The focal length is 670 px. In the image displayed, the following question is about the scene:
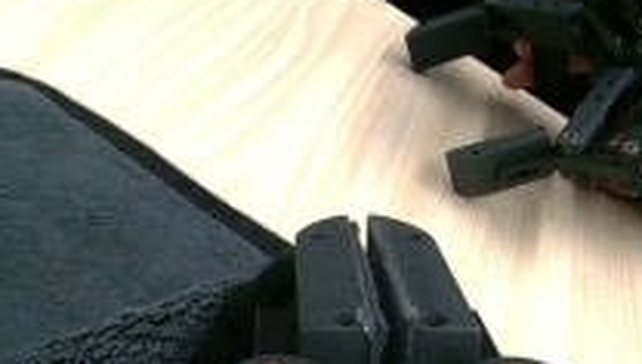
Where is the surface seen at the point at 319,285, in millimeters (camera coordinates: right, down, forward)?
(0, 14, 88)

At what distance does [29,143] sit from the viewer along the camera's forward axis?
0.641 feet

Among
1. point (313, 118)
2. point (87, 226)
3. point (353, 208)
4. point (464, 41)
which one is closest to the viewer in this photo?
point (87, 226)

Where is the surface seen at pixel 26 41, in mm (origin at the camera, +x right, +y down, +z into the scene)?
(-103, -49, 234)

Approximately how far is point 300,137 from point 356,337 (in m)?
0.194

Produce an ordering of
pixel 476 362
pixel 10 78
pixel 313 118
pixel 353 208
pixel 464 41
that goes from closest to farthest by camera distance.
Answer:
pixel 476 362, pixel 10 78, pixel 353 208, pixel 313 118, pixel 464 41

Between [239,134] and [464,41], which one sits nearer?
[239,134]

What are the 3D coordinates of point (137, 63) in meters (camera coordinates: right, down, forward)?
(-0.069, -0.044, 0.253)

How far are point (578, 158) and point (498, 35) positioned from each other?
0.112 metres

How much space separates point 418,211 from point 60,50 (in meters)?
0.147

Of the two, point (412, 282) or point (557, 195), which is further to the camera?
point (557, 195)

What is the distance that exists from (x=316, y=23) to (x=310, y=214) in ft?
0.470

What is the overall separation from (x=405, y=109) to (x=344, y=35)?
0.185 feet

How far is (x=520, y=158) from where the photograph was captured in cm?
27.1

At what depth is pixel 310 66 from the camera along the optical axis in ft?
1.025

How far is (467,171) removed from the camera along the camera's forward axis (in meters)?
0.273

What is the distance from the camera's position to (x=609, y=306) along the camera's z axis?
0.911ft

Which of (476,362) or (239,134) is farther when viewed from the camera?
(239,134)

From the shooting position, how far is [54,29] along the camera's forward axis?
0.245m

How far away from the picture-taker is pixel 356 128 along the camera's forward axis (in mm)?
292

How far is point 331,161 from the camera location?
26.6cm

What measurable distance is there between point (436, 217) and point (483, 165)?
0.028m

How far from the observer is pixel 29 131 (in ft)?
0.651
